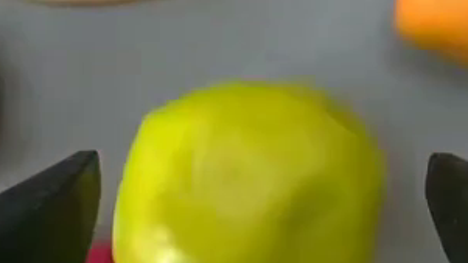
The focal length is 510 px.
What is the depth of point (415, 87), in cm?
16.1
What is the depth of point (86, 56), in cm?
20.8
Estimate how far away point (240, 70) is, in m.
0.184
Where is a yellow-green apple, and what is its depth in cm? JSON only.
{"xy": [247, 213], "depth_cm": 11.2}
